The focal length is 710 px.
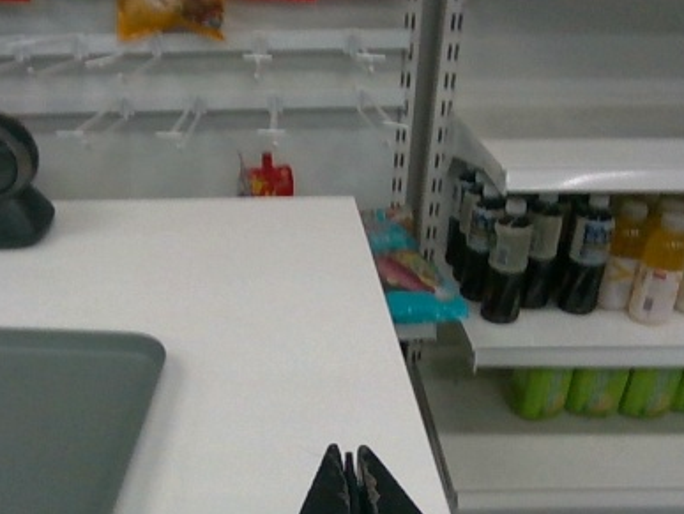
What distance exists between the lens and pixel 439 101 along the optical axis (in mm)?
1291

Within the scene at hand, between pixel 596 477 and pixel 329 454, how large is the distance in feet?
4.194

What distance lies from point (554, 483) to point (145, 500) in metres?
0.973

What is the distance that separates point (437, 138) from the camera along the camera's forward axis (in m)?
1.307

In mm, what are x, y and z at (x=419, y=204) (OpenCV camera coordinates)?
(144, -99, 1379)

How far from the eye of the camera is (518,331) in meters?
1.178

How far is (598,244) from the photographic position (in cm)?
117.5

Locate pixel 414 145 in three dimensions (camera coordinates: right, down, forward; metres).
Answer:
(0.129, -0.202, 1.334)

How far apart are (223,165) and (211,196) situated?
0.065 meters

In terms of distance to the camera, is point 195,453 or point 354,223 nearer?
point 195,453

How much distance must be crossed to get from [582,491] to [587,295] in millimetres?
335

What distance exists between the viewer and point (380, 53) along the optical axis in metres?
1.245

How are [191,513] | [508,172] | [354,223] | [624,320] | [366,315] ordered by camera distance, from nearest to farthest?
[191,513], [366,315], [354,223], [508,172], [624,320]

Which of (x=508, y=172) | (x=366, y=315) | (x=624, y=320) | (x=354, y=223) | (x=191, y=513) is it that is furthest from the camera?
(x=624, y=320)

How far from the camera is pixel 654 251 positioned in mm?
1165

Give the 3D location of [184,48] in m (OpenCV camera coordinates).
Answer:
(-0.262, -0.344, 1.176)

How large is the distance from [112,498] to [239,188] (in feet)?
3.125

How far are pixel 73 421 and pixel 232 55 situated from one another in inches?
34.29

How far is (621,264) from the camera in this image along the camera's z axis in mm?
1197

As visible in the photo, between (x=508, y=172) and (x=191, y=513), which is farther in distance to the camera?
(x=508, y=172)

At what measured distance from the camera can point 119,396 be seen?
0.496 m

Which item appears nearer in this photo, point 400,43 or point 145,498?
point 145,498

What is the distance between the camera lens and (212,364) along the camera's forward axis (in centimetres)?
54.6
